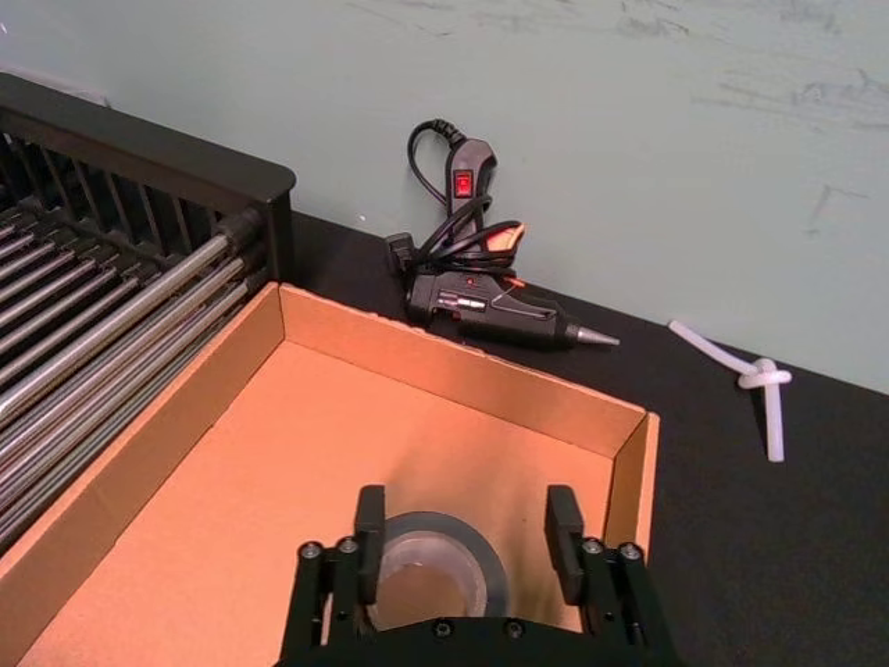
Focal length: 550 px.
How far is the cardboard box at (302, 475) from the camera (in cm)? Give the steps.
Real span ≈ 21.9 cm
Opposite edges: (84, 474), (654, 478)
Apparent span = √((654 - 84)² + (478 - 474)²) = 570 px
Distance from the camera = focal length · real span / apparent span = 550 · 21.9 / 570 = 21.1 cm
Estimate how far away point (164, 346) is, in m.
0.23
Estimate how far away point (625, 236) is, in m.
0.32
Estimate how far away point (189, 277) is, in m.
0.23
